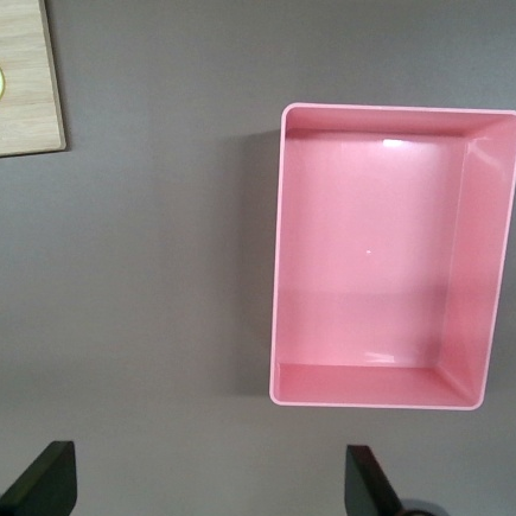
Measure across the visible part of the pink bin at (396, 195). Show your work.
True span ~ 25.3 cm
Edges: (277, 252), (503, 262)
Span in the image = sqrt((503 - 277)**2 + (262 - 252)**2) = 226 px
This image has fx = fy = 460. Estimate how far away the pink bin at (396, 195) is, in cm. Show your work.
Distance from the camera = focal length * true span / span in the image = 460 * 25.3 / 226 = 51.5 cm
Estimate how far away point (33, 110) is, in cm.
53.4
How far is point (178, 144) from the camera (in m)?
0.554
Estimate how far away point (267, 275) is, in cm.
58.7
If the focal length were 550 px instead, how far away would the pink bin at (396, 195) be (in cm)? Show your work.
Distance from the camera = focal length * true span / span in the image = 550 * 25.3 / 226 = 61.6 cm
